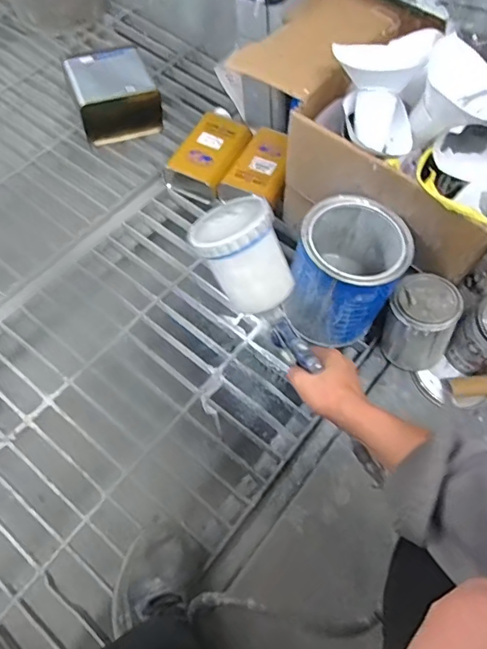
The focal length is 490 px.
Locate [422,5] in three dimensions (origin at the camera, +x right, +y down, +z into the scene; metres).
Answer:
(0.295, -0.524, 0.803)

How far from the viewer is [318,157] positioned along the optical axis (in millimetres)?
783

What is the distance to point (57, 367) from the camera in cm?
82.1

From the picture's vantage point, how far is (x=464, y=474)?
0.414 meters

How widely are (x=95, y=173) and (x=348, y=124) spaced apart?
22.06 inches

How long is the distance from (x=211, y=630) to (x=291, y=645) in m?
0.110

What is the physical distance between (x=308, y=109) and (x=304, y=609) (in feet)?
2.418

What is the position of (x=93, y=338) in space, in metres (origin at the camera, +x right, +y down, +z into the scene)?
(-0.261, 0.024, 0.851)

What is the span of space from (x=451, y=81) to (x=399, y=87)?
7.8 cm

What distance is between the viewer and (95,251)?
3.082 ft

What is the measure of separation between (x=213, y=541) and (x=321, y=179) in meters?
0.598

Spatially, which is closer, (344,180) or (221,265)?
(221,265)

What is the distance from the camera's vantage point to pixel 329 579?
70.4 centimetres

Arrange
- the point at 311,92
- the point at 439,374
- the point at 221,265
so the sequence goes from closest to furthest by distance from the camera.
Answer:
1. the point at 221,265
2. the point at 311,92
3. the point at 439,374

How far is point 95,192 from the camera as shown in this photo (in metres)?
1.008

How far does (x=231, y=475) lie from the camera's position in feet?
2.490

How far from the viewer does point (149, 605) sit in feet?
2.038

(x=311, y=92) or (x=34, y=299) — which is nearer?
(x=311, y=92)

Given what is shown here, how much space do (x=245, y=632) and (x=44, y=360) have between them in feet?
1.712

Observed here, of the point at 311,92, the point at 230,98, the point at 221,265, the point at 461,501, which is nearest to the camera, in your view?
the point at 461,501

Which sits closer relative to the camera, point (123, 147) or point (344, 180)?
point (344, 180)

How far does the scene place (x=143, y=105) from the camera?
1016 mm

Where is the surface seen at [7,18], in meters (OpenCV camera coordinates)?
(-0.630, -0.816, 1.302)
